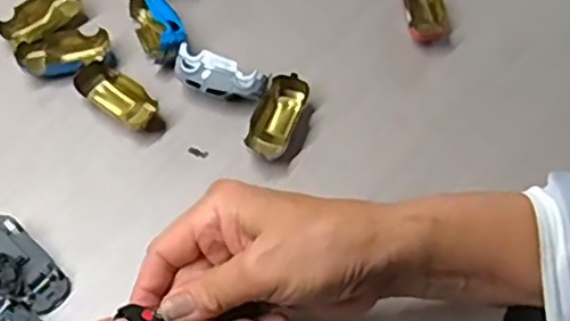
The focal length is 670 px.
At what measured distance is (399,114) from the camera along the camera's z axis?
0.470m

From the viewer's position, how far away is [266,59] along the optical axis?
489 mm

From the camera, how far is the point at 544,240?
1.074 feet

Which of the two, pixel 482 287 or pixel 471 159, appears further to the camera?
pixel 471 159

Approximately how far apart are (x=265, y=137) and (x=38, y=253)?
0.529 ft

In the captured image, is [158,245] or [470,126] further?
[470,126]

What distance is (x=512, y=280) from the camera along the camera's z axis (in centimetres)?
33.0

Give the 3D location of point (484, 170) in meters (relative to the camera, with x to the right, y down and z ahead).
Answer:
(0.143, 0.007, 0.486)

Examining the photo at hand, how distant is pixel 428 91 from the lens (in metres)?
0.478

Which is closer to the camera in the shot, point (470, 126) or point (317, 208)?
point (317, 208)

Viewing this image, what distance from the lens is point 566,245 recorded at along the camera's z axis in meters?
0.322

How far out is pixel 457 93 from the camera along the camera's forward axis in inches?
19.02

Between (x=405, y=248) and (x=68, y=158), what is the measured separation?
249mm

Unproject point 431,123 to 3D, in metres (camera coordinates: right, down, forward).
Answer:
(0.102, -0.026, 0.473)

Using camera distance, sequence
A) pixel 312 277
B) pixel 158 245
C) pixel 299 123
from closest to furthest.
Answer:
1. pixel 312 277
2. pixel 158 245
3. pixel 299 123

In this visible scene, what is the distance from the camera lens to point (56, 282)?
393mm

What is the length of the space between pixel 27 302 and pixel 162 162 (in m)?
0.123

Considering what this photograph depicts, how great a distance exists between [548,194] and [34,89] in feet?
1.137

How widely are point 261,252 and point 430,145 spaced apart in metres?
0.213

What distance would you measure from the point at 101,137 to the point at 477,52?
27.1cm

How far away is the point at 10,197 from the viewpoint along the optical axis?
0.431 metres

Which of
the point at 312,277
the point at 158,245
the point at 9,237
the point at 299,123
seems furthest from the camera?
the point at 299,123

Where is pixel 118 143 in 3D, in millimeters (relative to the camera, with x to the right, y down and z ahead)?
(-112, -11, 454)
